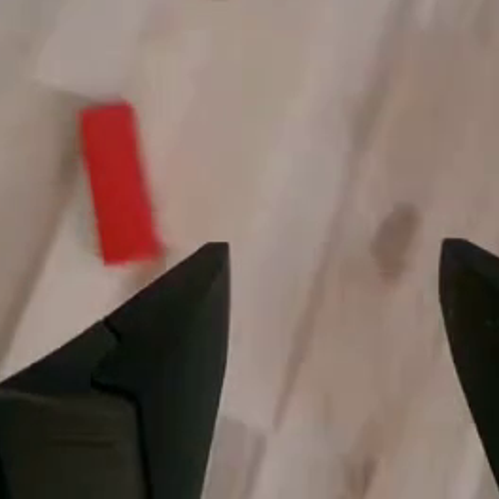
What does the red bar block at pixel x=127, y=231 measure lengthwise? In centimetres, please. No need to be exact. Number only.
7
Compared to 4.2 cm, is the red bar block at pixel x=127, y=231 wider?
No
